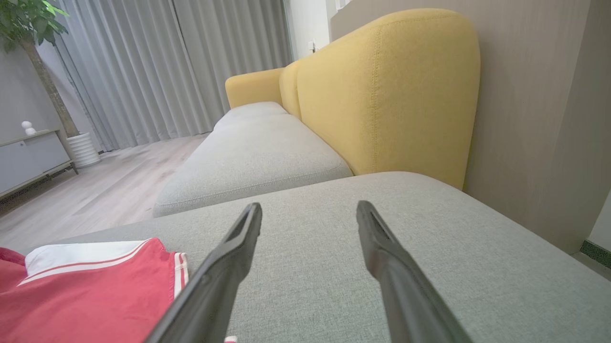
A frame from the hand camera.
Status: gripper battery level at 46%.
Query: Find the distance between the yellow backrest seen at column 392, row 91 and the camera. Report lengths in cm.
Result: About 54.4 cm.
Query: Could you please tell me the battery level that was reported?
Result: It is 46%.
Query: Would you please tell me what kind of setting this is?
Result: It looks like a living room with a light wood-look floor.
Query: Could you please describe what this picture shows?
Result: A gripper's two dark fingers reach over a grey sofa seat with a yellow backrest, with a red and white garment lying at the left and a potted plant, a low cabinet and grey curtains in the background.
